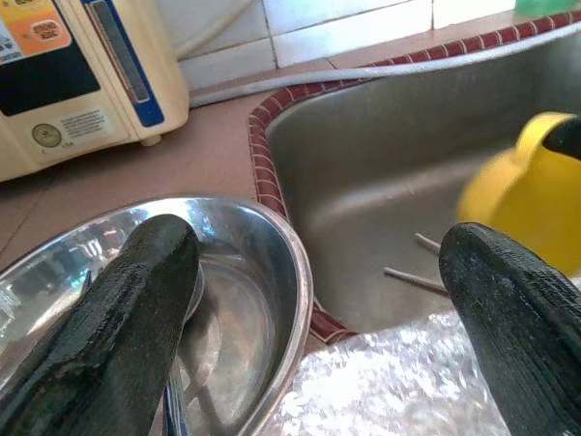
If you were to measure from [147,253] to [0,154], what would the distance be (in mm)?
301

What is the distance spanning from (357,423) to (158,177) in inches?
9.96

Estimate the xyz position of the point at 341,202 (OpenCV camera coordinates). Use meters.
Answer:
(0.059, -0.017, 0.444)

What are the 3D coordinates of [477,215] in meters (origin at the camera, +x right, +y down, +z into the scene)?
(0.132, -0.002, 0.272)

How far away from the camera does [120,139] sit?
1.033 feet

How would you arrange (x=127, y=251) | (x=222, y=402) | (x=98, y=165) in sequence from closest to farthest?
(x=127, y=251) < (x=222, y=402) < (x=98, y=165)

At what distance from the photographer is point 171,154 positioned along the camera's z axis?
0.34 meters

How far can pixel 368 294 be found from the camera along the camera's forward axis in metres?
0.37

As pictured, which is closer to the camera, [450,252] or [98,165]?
[450,252]

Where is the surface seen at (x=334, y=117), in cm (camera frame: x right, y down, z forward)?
(4.7, -10.6, 41.1)

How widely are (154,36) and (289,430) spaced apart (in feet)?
0.98

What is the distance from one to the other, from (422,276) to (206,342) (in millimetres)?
259

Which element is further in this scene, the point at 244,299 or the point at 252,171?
the point at 252,171

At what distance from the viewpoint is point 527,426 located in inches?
2.66

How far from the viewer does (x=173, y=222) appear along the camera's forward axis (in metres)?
0.10

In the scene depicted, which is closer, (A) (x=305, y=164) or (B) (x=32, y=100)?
(B) (x=32, y=100)

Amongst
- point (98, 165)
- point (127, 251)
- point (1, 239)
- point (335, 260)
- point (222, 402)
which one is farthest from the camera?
point (335, 260)

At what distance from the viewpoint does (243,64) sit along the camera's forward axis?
18.05 inches

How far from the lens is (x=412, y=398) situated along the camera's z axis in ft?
0.37

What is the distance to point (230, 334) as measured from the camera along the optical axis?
0.582 ft

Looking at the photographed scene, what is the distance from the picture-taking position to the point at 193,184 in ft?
0.96

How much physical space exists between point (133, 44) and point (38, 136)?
10.4 centimetres

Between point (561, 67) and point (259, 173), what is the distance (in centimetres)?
36.9
